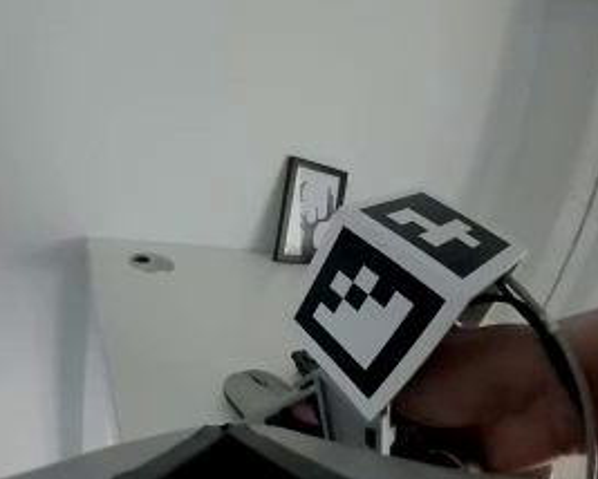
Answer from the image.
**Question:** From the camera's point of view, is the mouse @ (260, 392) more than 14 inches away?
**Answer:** Nope.

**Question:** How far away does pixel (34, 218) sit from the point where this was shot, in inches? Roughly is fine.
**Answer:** Roughly 16 inches.

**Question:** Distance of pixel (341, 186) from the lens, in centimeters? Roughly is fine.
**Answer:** Roughly 72 centimeters.

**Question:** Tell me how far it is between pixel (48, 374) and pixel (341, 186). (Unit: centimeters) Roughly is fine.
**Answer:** Roughly 70 centimeters.

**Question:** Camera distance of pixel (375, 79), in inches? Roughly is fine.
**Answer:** Roughly 27 inches.

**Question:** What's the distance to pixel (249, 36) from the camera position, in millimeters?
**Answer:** Roughly 506 millimeters.

